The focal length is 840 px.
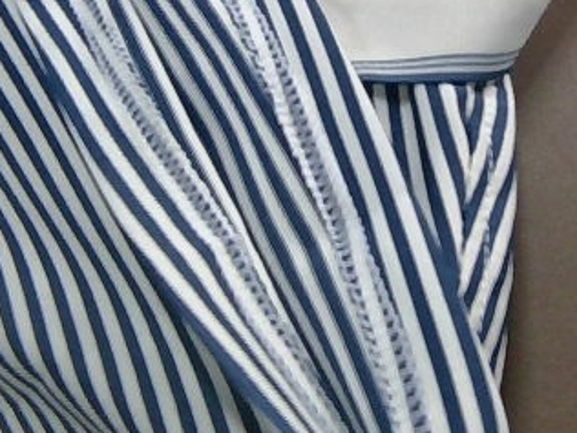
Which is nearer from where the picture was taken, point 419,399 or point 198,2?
point 419,399

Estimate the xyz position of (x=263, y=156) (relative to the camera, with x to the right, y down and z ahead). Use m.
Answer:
(-0.006, -0.014, 0.197)

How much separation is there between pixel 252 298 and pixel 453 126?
0.061m

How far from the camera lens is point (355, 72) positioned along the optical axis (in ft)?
0.651

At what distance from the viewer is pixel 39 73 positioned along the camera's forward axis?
0.221 m

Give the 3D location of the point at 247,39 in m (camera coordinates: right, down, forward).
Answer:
(-0.010, -0.043, 0.202)

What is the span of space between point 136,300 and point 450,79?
0.092m

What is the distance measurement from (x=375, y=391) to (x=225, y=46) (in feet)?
0.290

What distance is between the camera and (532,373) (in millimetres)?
193

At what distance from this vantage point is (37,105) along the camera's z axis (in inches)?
8.71

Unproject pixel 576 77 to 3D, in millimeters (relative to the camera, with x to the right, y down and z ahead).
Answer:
(69, -33, 196)

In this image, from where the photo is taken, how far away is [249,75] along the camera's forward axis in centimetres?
20.0

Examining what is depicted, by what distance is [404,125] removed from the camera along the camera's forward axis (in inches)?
7.87

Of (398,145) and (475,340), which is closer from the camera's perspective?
(475,340)

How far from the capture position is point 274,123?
0.196 meters

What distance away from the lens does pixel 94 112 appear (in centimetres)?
21.0

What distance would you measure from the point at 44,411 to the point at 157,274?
0.168ft

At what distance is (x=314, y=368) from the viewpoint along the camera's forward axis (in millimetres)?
184

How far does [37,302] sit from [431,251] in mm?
99

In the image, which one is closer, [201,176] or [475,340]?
[475,340]

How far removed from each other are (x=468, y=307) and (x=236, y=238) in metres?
0.054
